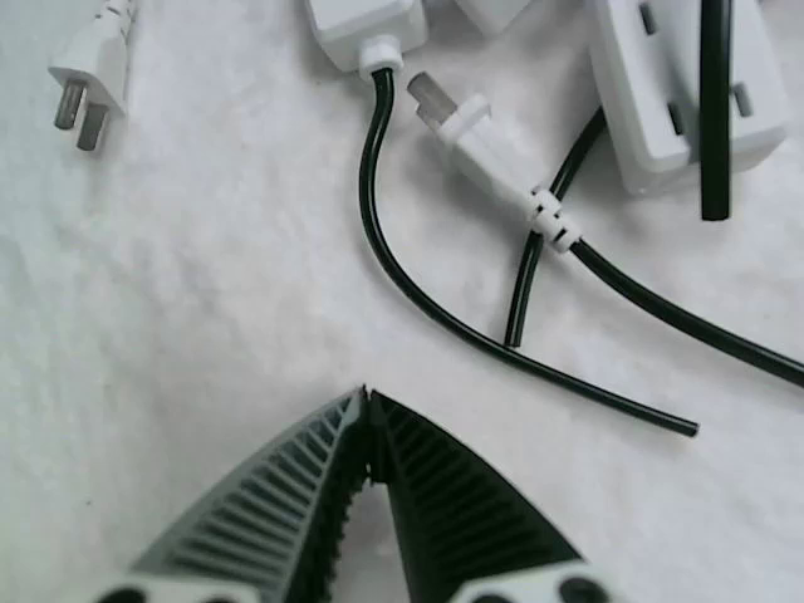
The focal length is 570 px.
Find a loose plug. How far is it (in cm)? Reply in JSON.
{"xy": [92, 77], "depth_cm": 14.2}
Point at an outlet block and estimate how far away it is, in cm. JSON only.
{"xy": [685, 82], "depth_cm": 10.7}
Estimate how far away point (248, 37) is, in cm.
14.8
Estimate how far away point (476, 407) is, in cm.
12.7
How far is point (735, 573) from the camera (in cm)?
11.3
